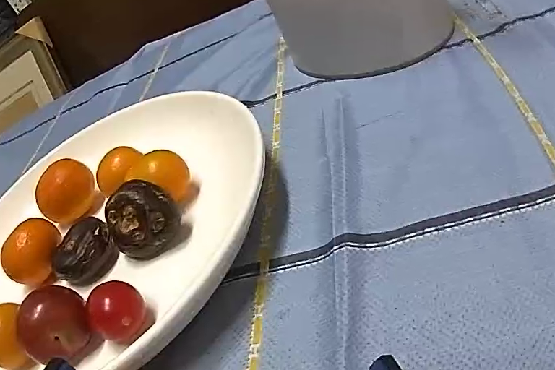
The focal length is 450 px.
1. Estimate the dark fruit near (142, 217)'s real width, not how big it looks in the image. (Unit: inches)
1.6
2. Which is closest to the camera between the dark fruit near (142, 217) and the white plate?
dark fruit
3. Give an estimate of the distance between the dark fruit near (142, 217) and the white plate near (211, 129). (Unit: inches)
3.5
